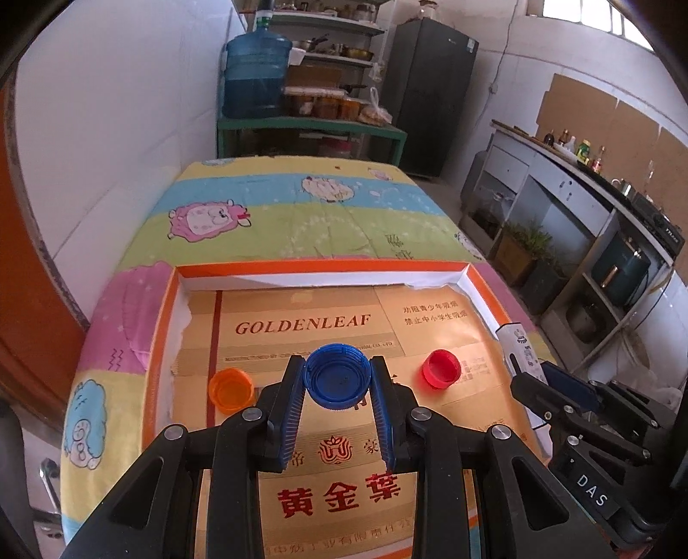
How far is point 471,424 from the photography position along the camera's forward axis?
6.76 inches

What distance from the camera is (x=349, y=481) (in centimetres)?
13.6

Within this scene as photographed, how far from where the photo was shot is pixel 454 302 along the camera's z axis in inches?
10.47

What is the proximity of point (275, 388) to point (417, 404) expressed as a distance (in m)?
0.054

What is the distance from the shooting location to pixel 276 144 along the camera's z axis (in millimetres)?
1571

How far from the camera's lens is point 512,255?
46.14 inches

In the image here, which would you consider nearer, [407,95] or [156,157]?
[156,157]

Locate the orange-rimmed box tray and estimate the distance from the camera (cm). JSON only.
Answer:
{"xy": [172, 301], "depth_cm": 18.3}

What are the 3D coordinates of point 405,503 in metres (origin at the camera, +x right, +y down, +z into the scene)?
(0.043, 0.134, 0.129)

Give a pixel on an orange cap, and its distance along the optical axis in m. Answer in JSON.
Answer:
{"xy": [230, 389], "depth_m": 0.153}

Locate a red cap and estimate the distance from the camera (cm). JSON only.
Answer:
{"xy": [442, 369], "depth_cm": 19.8}

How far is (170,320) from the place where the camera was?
0.176m

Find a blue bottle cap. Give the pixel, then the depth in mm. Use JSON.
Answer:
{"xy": [338, 376], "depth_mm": 122}

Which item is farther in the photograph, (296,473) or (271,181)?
(271,181)

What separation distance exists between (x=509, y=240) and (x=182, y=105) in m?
1.478

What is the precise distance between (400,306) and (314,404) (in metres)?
0.129

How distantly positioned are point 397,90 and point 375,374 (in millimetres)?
2246

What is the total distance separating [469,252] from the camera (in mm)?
360

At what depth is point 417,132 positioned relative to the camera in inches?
71.73

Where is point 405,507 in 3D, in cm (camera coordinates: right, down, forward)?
(4.3, 13.6, 12.6)

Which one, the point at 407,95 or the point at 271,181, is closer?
the point at 271,181
